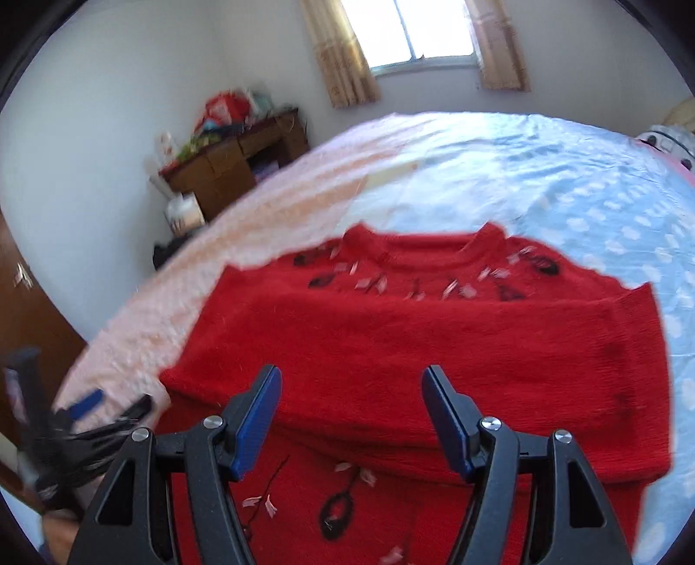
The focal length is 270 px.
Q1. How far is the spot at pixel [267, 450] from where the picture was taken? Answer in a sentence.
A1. The spot at pixel [267, 450] sits about 13.8 cm away.

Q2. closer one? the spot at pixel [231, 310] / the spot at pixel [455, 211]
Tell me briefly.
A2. Going with the spot at pixel [231, 310].

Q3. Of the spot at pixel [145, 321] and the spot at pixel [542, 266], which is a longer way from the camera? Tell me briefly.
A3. Probably the spot at pixel [145, 321].

